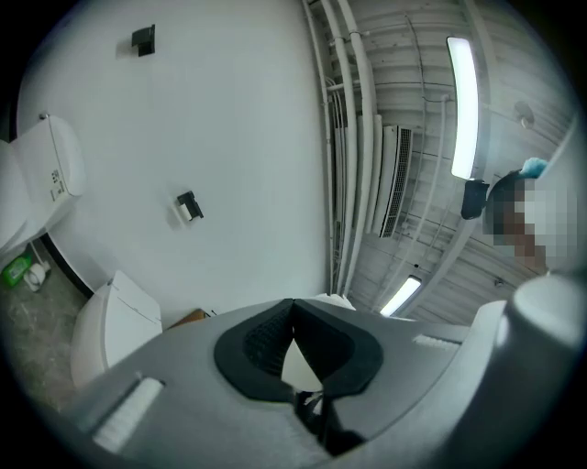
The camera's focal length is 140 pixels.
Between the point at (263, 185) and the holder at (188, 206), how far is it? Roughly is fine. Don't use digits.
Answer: Sixty-four centimetres.
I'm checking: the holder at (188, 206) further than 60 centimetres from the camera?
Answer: Yes.
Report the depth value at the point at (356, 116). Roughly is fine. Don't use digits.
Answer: One hundred thirteen centimetres.
